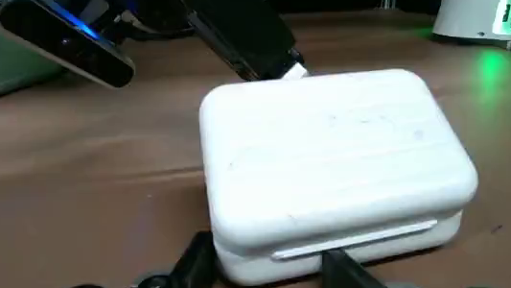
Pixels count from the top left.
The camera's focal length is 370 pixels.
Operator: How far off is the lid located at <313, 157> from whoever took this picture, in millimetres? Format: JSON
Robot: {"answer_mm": 148}
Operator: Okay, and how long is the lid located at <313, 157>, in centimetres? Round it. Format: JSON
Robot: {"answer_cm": 11}
